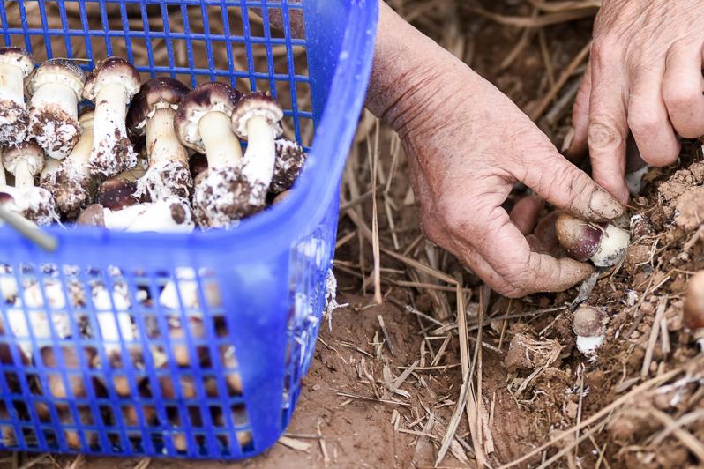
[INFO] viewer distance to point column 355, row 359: 64 cm
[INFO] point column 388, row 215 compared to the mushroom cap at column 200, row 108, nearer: the mushroom cap at column 200, row 108
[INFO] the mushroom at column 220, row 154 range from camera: 61 cm
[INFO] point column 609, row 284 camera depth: 63 cm
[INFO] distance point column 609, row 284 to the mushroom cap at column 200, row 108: 23 cm
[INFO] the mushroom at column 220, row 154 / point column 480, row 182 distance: 13 cm
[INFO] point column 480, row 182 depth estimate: 64 cm
